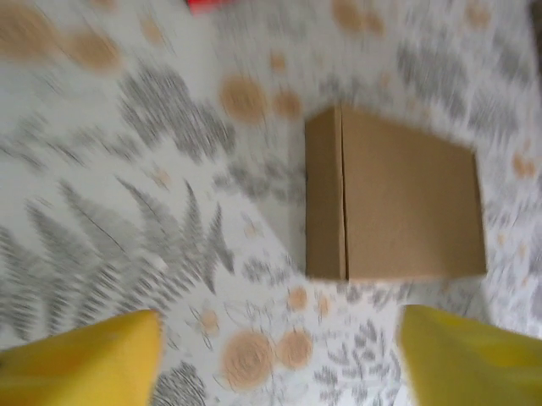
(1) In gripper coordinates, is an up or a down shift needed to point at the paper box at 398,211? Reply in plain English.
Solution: In the gripper's frame, pointing straight at the paper box at 398,211 requires the gripper to move down.
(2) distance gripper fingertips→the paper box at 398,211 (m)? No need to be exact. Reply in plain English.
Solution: The distance from the fingertips to the paper box at 398,211 is 0.21 metres.
